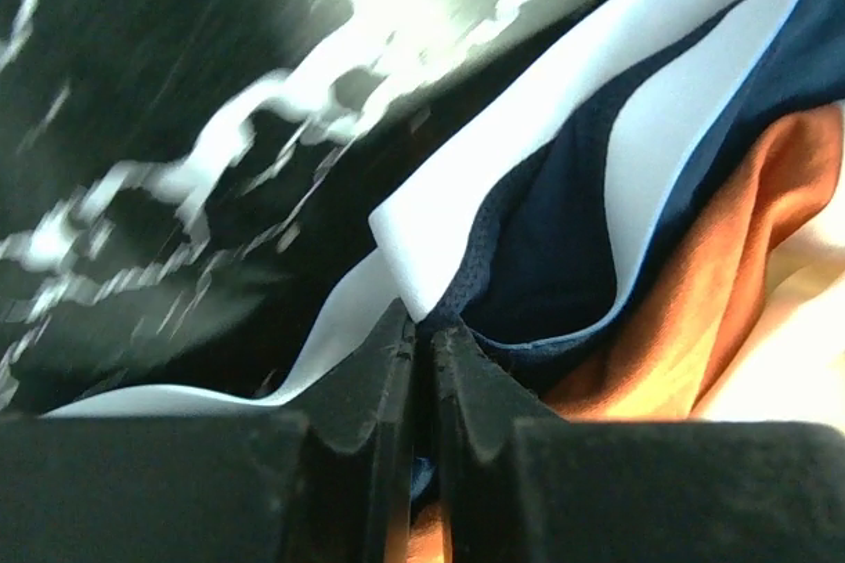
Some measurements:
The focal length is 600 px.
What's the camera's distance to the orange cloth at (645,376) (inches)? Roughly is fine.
I'd say 5 inches.
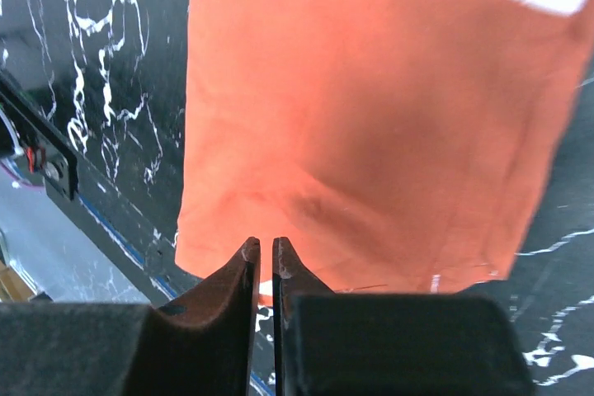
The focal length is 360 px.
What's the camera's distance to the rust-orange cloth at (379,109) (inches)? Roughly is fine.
I'd say 6 inches.
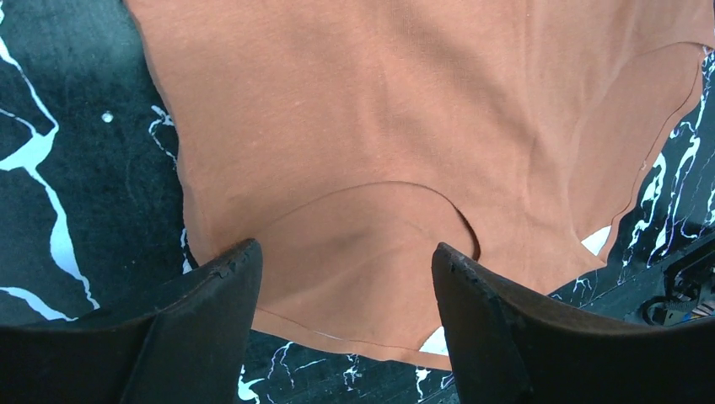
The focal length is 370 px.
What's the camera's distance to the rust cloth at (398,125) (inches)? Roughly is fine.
I'd say 6 inches.
